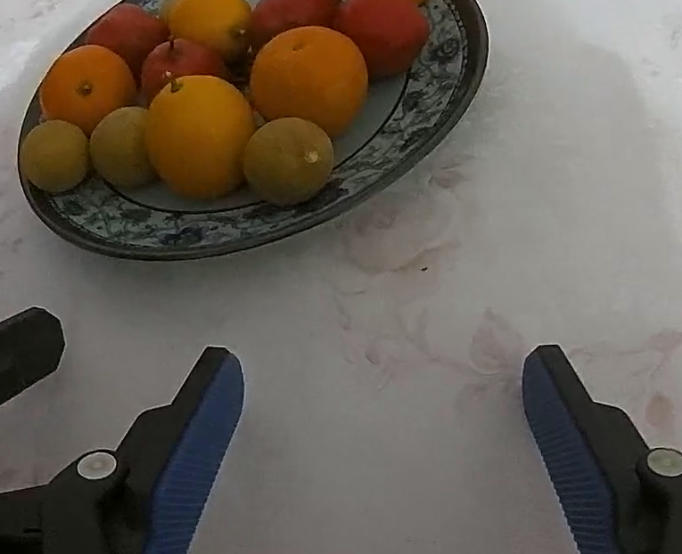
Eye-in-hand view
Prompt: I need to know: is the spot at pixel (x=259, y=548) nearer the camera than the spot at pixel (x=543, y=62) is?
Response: Yes.

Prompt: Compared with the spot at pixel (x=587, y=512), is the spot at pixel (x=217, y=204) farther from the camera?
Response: Yes.

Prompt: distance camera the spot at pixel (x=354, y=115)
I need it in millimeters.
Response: 155 millimeters.

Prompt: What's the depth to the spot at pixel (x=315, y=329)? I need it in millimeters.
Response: 142 millimeters.

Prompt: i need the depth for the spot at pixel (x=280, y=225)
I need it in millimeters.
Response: 140 millimeters.

